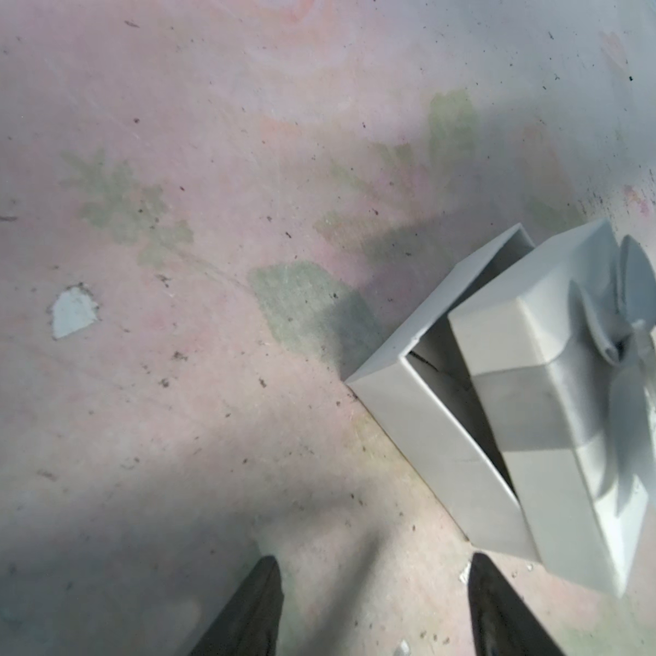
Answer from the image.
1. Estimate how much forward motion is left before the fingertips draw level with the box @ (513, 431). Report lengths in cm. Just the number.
1.1
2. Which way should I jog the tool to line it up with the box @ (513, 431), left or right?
right
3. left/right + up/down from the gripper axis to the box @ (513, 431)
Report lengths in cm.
3.5 to the right, 3.0 up
